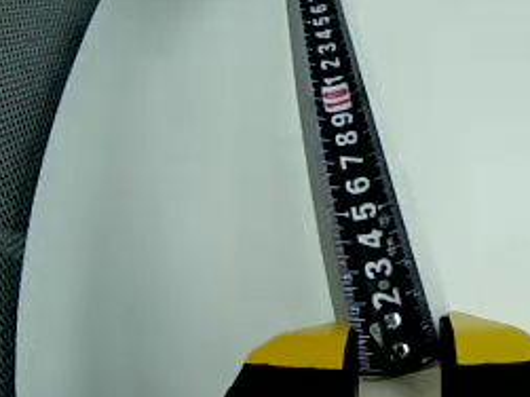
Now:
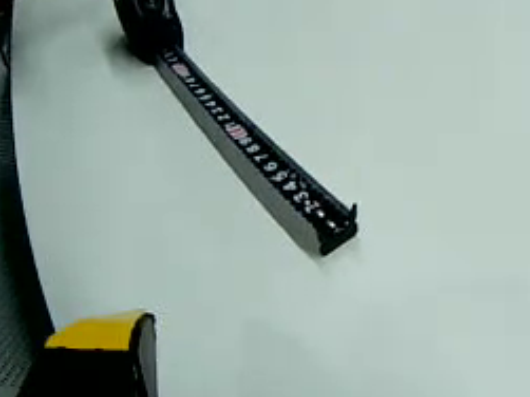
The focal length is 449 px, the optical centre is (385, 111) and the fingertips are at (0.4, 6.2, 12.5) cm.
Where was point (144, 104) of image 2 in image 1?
[247, 16]
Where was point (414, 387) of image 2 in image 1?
out of view
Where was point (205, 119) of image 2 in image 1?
[302, 49]
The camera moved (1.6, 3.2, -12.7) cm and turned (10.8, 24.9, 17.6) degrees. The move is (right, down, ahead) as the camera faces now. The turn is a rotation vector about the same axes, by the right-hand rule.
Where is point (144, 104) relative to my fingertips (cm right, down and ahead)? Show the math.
Same point in image 1: (247, 16)
Lens distortion: too large to triangulate
Estimated depth ~ 30.3 cm
Right of the camera ~ -18.1 cm
Down from the camera ~ -0.5 cm
From the fingertips = (right, down, depth) - fingertips = (-18.1, -0.5, 30.3) - (0.4, 6.2, 12.5) = (-18.5, -6.7, 17.8) cm
Between the fingers? no
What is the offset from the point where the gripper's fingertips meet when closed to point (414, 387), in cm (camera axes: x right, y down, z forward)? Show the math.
Same point in image 1: out of view, so can't triangulate
Estimated depth ~ 16.6 cm
Right of the camera ~ 1.3 cm
Down from the camera ~ 11.8 cm
From the fingertips = (right, down, depth) - fingertips = (1.3, 11.8, 16.6) - (0.4, 6.2, 12.5) = (0.9, 5.6, 4.1) cm
Between the fingers? no
